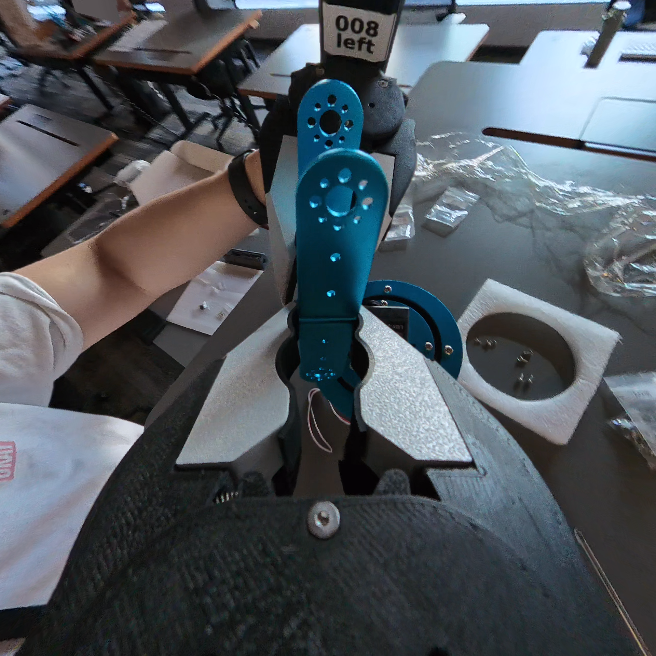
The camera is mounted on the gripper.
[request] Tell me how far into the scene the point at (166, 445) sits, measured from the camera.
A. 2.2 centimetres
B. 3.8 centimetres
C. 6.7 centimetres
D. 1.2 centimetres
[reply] C
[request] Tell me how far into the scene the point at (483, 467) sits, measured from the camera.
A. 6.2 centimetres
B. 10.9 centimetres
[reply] A
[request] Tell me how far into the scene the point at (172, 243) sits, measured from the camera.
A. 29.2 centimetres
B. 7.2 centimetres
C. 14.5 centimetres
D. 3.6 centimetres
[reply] A
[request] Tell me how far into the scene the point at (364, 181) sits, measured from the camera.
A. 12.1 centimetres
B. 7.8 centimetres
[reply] B
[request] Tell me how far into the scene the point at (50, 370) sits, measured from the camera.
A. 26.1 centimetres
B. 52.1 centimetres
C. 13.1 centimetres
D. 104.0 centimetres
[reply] A
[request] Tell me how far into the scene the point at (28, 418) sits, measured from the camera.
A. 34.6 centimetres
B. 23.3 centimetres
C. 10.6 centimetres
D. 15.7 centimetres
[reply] B
